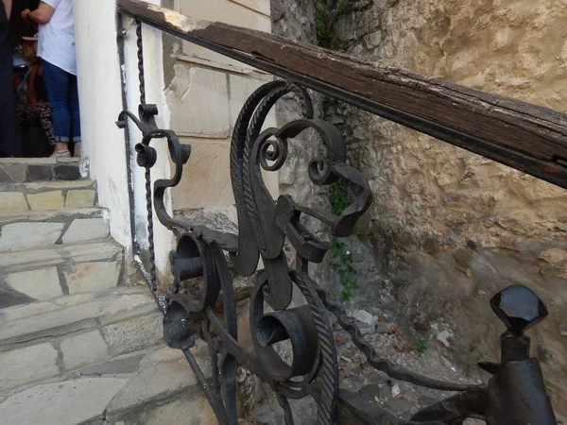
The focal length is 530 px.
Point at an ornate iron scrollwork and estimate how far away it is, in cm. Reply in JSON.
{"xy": [283, 277], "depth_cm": 80.5}
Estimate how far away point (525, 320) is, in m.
0.568
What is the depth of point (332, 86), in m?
0.707
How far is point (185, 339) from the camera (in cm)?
110.9
